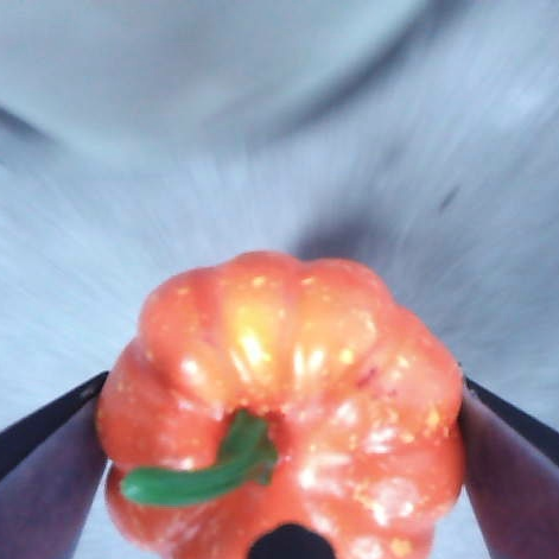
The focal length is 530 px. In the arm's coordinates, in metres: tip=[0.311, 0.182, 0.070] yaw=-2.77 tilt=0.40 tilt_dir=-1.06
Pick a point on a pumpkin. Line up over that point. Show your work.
Pumpkin: at (285, 415)
Going straight down, the gripper lands at: (281, 386)
Gap right in the image ≈ 0.003 m
Gap up in the image ≈ 0.001 m
Image right, in the arm's axes = (cos(yaw), sin(yaw)) = (cos(-2.77), sin(-2.77)) = (-0.932, -0.363)
Image up, in the arm's axes = (-sin(yaw), cos(yaw)) = (0.363, -0.932)
Move = gap right × image right + gap up × image up = 0.003 × (-0.932, -0.363) + 0.001 × (0.363, -0.932) = (-0.002, -0.002) m
Goal = tip + move = (0.311, 0.182) + (-0.002, -0.002) = (0.309, 0.180) m
Length of the move = √((-0.002)² + (-0.002)²) = 0.003 m
Already lined up (within 0.02 m)? 0.003 < 0.02, so yes
